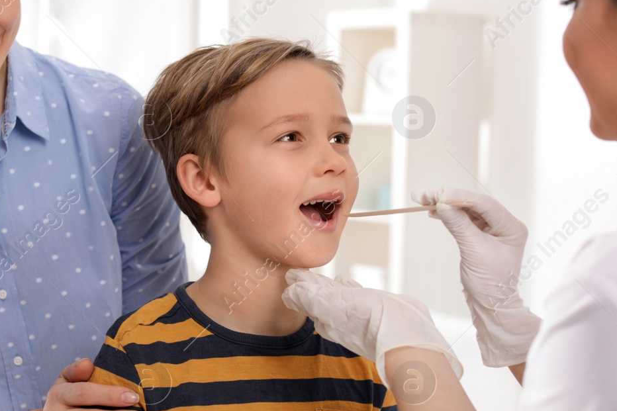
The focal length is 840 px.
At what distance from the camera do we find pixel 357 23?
336 cm

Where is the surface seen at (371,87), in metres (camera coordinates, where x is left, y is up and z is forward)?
(-0.26, 0.48, 3.46)

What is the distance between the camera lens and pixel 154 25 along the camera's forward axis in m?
3.41

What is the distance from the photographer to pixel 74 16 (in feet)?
10.5

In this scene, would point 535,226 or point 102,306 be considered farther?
point 535,226

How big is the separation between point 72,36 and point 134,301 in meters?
2.09

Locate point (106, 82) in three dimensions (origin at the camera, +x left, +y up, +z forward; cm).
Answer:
(33, 20, 138)

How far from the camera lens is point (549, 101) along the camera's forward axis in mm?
3093

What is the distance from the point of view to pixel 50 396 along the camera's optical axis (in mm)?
1081

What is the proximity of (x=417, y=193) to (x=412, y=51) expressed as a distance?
201 cm

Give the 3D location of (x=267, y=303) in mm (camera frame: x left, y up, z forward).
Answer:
(58, -140, 1185)

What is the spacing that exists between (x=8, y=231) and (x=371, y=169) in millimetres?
2364

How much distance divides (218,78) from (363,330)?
0.42 metres

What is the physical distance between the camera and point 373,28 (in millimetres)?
3403

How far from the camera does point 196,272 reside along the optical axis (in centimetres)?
353

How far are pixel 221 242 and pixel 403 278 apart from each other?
6.95ft

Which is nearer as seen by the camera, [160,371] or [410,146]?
[160,371]

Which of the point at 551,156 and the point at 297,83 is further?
the point at 551,156

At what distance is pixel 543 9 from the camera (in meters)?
3.11

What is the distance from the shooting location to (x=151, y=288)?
135 cm

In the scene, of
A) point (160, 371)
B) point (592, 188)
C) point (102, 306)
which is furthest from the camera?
point (592, 188)

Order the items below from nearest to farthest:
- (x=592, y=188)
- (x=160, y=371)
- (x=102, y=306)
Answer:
(x=160, y=371) → (x=102, y=306) → (x=592, y=188)

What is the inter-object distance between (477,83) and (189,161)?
2308 millimetres
